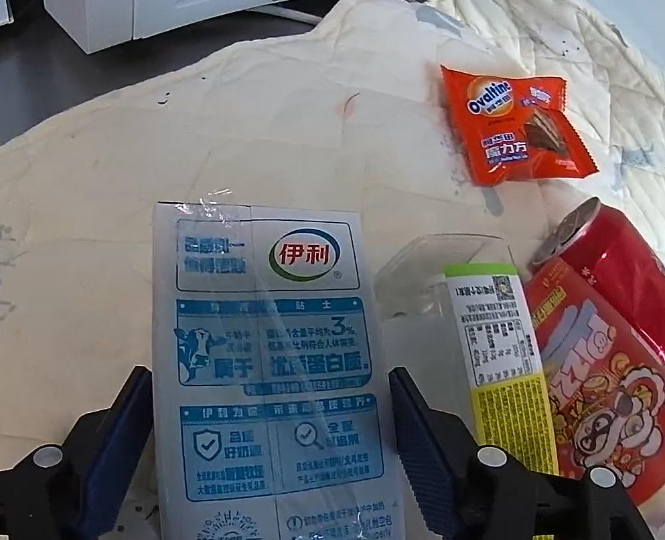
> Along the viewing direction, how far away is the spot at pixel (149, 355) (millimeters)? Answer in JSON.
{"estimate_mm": 129}
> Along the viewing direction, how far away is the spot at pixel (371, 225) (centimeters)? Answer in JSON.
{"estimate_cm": 18.8}
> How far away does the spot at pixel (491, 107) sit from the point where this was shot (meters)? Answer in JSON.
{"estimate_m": 0.233}
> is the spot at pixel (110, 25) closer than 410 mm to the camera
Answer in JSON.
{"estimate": true}
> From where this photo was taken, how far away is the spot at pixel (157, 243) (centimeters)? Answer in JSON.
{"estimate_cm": 10.6}
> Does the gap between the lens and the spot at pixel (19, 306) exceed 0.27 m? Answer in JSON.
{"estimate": false}
